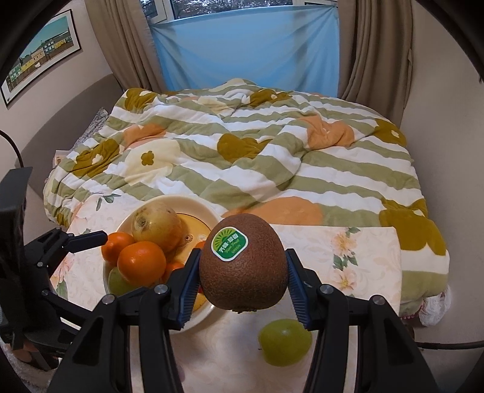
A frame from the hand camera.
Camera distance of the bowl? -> Close to 0.266 m.
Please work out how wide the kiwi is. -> 0.048 m, roughly.
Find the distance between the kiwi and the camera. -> Depth: 0.090 m.
